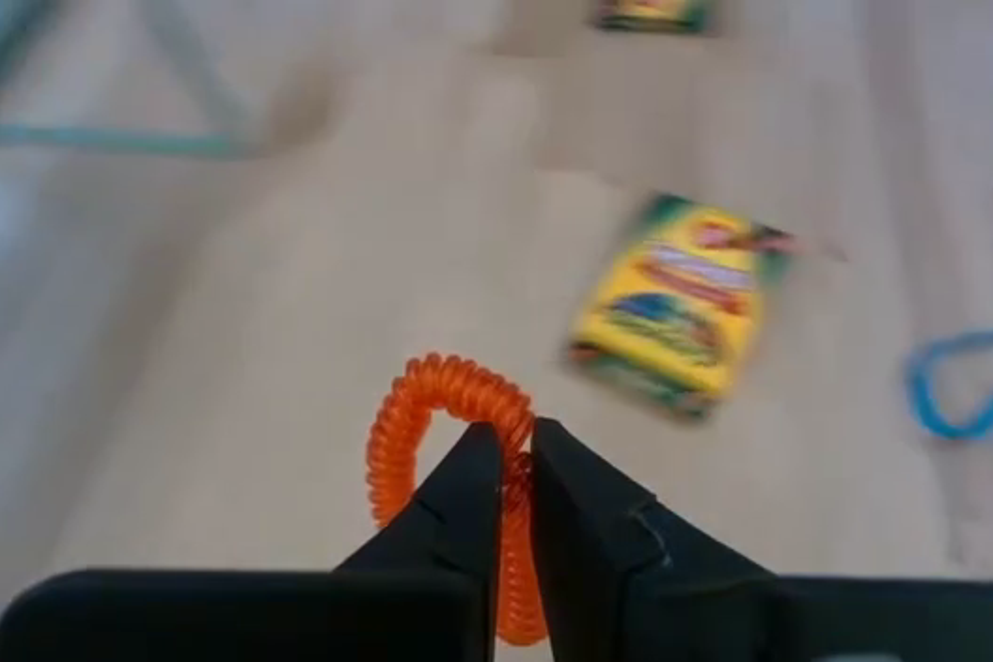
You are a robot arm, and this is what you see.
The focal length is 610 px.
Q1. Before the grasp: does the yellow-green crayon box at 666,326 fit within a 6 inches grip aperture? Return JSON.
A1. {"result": true}

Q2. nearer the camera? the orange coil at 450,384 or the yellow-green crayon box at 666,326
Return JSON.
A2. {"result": "orange coil"}

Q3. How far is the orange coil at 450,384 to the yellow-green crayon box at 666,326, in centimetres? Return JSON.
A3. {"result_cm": 20.2}

